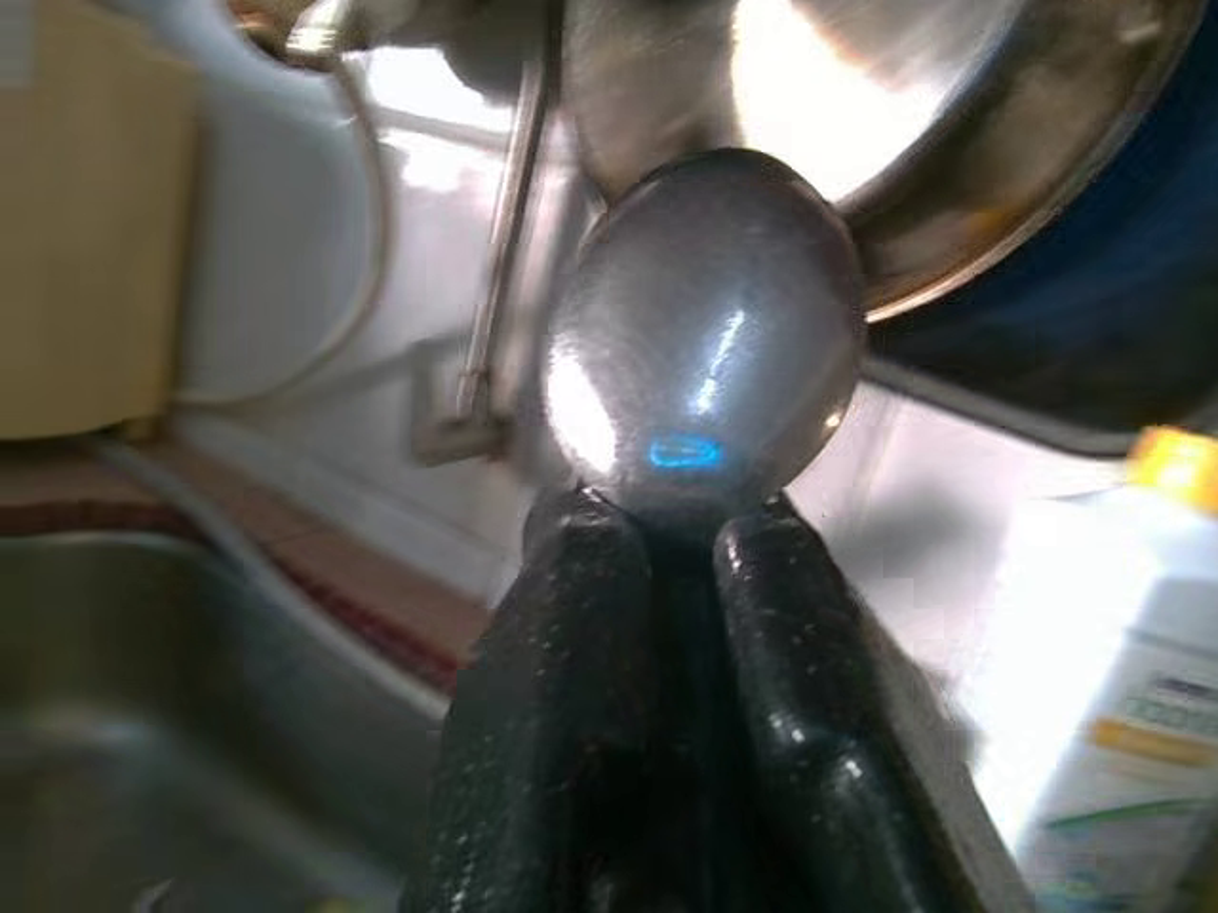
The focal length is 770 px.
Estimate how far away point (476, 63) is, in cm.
45.0
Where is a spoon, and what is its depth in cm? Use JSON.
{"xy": [701, 360], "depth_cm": 8.7}
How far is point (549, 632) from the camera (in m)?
0.06
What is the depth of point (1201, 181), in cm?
26.3
